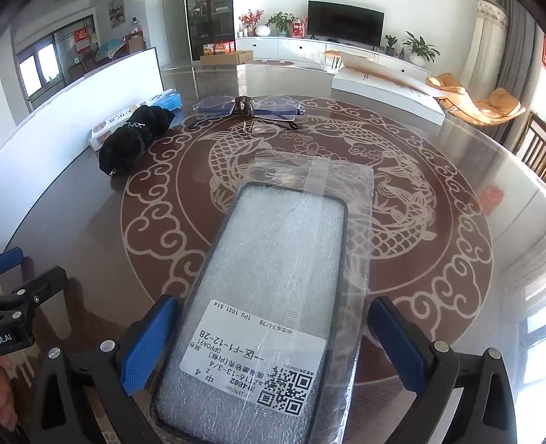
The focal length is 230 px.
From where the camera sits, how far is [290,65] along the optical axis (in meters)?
2.143

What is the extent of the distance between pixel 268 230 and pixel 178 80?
475 mm

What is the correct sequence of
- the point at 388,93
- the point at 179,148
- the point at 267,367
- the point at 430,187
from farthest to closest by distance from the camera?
the point at 388,93, the point at 179,148, the point at 430,187, the point at 267,367

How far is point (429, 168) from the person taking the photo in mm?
197

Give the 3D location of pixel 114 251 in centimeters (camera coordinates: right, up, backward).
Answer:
(-11.6, -2.0, -13.4)

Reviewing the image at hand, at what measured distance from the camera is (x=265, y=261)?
0.117m

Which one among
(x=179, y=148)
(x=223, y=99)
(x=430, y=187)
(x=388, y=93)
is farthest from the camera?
(x=388, y=93)

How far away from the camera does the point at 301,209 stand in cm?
14.0

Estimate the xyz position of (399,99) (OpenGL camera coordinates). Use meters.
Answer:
(0.213, 0.209, -0.294)

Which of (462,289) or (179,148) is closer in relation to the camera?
(462,289)

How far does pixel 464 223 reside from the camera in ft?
0.493

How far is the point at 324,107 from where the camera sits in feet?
0.901

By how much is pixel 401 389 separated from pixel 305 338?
0.216 ft

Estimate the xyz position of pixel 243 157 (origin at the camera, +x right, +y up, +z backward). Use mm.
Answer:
(-26, 58, -195)

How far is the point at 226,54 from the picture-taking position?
85.90 inches

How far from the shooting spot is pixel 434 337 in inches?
3.76

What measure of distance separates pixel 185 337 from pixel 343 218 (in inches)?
4.43

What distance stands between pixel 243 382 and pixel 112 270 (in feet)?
0.378

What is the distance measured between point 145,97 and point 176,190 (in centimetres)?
28.6

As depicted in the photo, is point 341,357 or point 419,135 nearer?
point 341,357

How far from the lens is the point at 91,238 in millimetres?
140

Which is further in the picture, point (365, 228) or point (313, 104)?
point (313, 104)

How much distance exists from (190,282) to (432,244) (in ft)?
0.558
